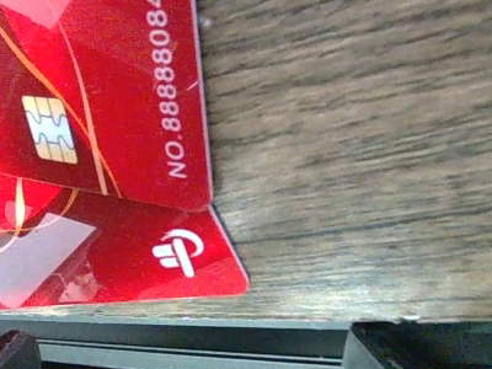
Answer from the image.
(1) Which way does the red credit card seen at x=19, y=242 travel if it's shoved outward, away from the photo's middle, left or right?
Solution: left
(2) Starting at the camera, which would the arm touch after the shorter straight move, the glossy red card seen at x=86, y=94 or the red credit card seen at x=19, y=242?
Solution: the glossy red card
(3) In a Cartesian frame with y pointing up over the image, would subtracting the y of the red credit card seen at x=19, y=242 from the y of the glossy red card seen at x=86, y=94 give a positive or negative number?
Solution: positive
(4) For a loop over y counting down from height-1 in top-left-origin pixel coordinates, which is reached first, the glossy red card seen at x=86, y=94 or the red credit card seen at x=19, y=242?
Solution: the red credit card
